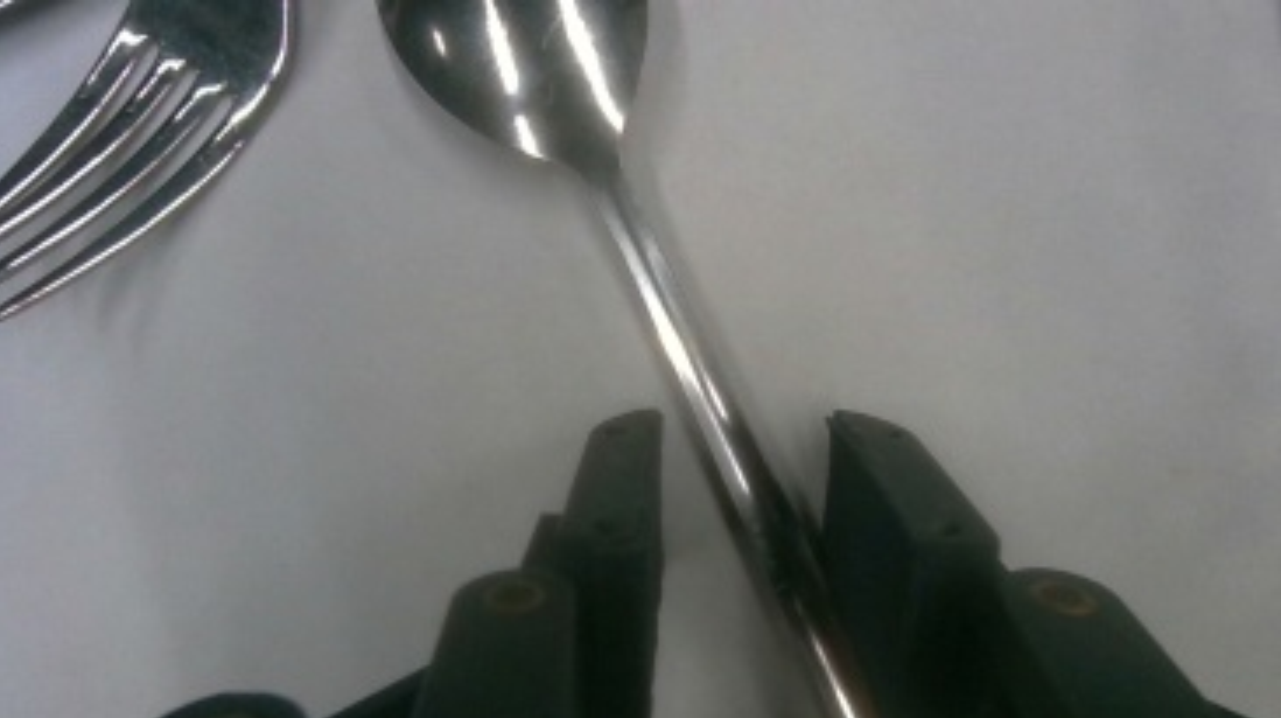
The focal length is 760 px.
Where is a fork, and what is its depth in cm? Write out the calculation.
Location: (155, 124)
Edges: (71, 103), (187, 199)
Apparent size = sqrt((187 - 71)^2 + (199 - 103)^2) = 151 px
Physical size: about 2.0 cm
Distance = focal length * physical size / apparent size = 760 * 2.0 / 151 = 10.1 cm
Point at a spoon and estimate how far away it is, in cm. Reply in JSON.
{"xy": [526, 64], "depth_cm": 10.8}
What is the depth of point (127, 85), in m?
0.108
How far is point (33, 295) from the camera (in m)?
0.110
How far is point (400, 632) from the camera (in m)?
0.112
